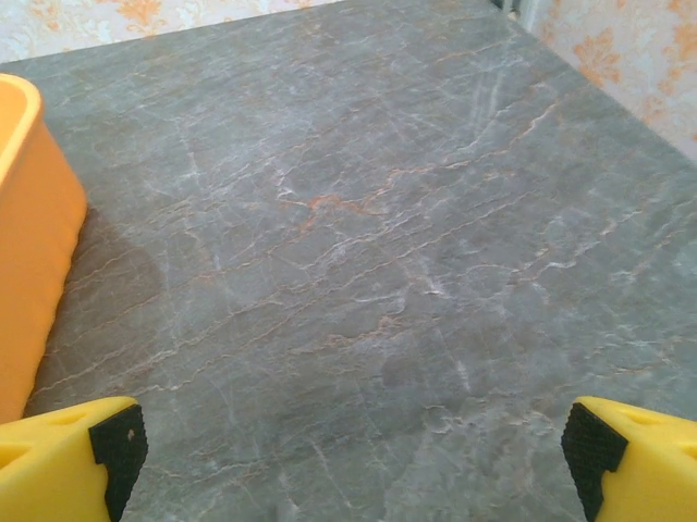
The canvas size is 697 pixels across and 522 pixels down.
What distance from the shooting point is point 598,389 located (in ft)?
0.524

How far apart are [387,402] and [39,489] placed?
0.117 m

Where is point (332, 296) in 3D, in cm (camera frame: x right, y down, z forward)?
(-0.9, 1.8, 19.3)

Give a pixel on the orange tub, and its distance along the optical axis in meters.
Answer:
(27, 240), 0.172 meters

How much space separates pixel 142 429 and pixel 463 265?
149 millimetres

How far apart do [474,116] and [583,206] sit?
0.307ft

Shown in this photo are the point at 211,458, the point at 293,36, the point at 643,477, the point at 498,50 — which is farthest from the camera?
the point at 293,36

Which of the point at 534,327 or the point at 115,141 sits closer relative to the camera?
the point at 534,327

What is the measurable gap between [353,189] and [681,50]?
0.249 m

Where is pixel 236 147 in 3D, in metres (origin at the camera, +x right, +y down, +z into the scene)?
(-0.073, -0.069, 0.267)

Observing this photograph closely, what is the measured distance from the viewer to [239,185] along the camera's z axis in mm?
244

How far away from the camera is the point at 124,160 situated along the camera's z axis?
0.266m

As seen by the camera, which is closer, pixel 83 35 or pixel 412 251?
pixel 412 251

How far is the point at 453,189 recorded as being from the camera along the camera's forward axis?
0.232 meters

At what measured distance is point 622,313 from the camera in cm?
17.9

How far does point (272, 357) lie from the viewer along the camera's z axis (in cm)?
17.6

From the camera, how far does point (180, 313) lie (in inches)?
7.57

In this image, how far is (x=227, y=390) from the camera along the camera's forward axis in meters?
0.168
